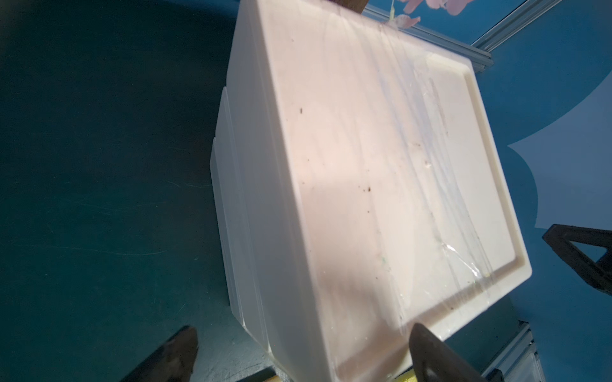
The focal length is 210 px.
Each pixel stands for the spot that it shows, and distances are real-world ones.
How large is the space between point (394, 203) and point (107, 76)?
0.35 meters

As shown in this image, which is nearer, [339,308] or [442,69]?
[339,308]

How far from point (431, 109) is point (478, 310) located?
122mm

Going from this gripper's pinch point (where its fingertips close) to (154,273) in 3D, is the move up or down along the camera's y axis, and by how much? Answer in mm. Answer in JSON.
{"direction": "down", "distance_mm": 21}

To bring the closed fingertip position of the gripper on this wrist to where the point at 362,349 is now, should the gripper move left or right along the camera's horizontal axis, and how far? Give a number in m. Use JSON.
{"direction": "right", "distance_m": 0.025}

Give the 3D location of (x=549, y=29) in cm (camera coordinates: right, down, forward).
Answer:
(54.0, -36.1, 47.0)

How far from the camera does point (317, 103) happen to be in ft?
0.34

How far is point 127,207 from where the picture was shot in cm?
24.2

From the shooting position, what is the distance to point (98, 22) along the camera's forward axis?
26.3 cm

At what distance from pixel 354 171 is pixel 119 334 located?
0.28 metres

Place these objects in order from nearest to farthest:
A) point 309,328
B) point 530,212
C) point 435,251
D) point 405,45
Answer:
point 309,328
point 435,251
point 405,45
point 530,212

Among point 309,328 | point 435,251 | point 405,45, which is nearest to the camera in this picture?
point 309,328

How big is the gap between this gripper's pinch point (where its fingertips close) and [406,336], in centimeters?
4.9

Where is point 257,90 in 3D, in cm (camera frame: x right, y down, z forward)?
(-2.2, -5.1, 10.3)

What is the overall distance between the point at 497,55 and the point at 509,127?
173mm

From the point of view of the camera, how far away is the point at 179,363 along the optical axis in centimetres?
7.9

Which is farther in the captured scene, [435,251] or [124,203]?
[124,203]

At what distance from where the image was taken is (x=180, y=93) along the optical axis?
11.42 inches

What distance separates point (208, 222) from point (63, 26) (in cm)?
26.6

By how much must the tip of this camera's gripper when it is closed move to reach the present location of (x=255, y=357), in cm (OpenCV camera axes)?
(-5.9, 13.0, 17.6)

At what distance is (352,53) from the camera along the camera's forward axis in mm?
118

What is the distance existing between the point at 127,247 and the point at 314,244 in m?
0.25

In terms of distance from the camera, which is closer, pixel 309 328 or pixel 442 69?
pixel 309 328

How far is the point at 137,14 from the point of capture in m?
0.28

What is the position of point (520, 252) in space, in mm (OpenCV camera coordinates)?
(167, 34, 163)

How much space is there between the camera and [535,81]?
1.630 ft

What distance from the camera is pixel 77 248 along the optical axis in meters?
0.22
